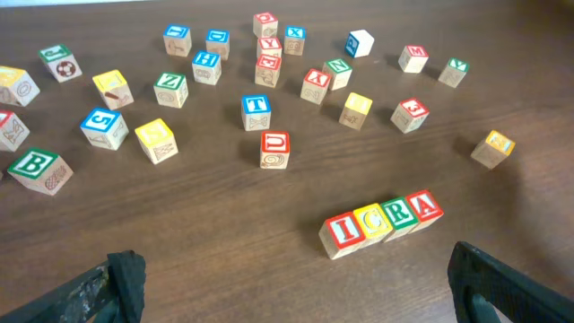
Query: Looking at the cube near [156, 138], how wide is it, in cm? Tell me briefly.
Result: I'd put it at 3.4 cm.
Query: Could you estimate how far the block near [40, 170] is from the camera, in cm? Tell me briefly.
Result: I'd say 26.6 cm.
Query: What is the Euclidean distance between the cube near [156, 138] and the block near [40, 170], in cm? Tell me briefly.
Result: 10.3 cm or so.
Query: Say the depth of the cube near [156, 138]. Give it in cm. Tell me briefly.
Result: Roughly 30.5 cm from the viewpoint.
